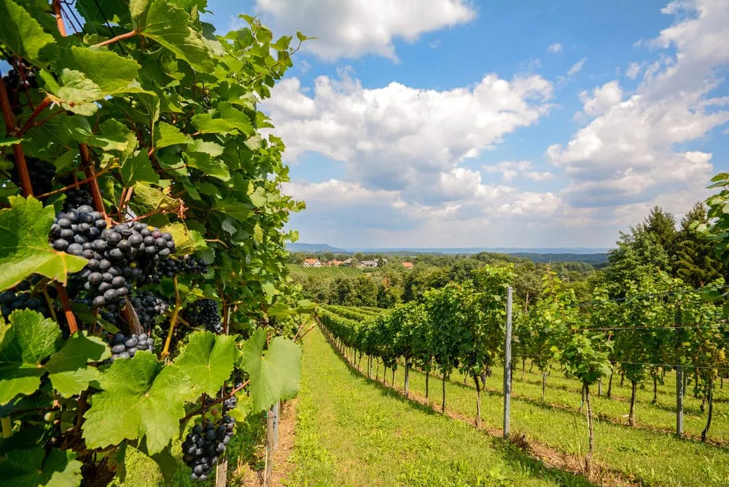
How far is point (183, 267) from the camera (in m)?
1.236
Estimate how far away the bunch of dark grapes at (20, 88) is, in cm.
78.2
